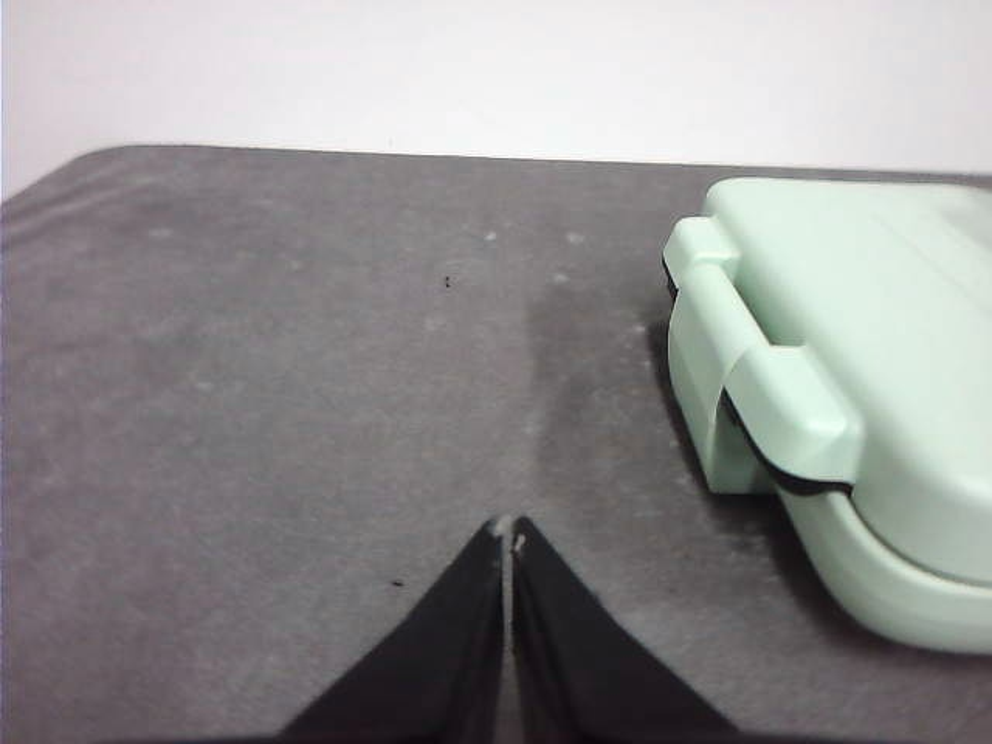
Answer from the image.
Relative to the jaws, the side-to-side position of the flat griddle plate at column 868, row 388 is 11 cm right.
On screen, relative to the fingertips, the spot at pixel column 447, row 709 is lower.
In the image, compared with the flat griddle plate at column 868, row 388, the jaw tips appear lower.
